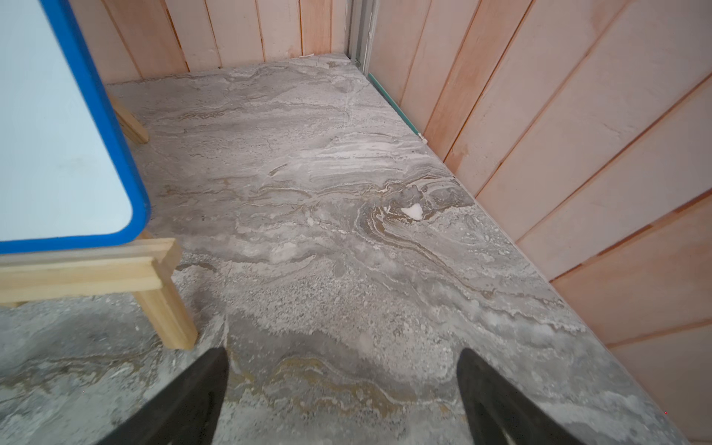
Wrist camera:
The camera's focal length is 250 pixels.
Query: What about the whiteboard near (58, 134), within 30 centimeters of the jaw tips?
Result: yes
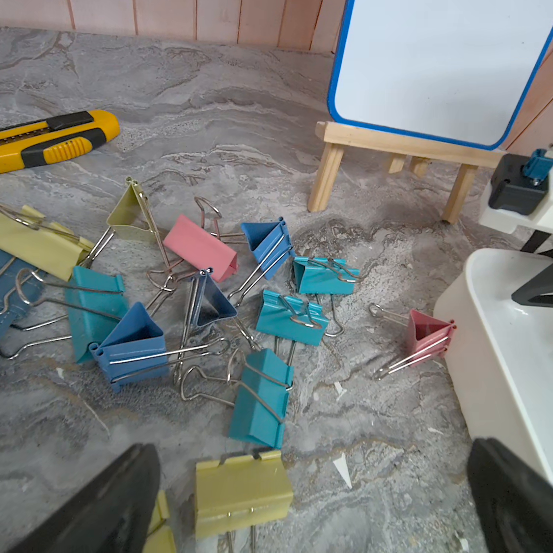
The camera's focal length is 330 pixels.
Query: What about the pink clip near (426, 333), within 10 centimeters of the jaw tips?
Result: no
